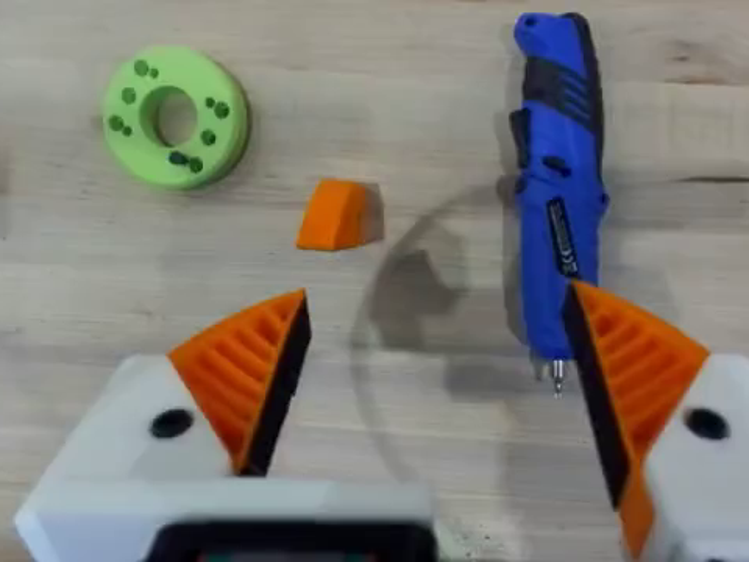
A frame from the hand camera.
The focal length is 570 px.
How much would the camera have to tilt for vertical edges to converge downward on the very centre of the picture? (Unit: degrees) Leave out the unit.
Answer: 10
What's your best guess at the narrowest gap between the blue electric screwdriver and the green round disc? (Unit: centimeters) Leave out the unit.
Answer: 16.3
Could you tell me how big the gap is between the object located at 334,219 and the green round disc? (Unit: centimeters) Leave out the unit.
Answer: 6.7
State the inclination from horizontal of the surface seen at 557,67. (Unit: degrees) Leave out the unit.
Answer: 10
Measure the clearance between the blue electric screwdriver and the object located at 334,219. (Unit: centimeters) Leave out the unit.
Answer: 9.0
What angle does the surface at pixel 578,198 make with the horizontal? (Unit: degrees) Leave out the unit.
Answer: 15
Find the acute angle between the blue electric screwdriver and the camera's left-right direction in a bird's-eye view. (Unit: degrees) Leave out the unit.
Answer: 86
